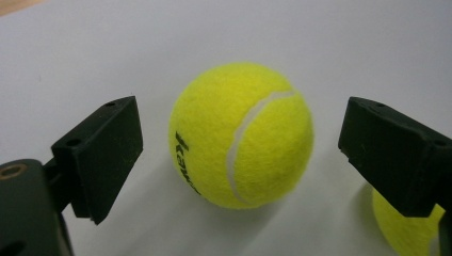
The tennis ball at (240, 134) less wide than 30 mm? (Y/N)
N
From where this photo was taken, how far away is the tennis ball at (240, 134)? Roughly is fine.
It's about 3 in away.
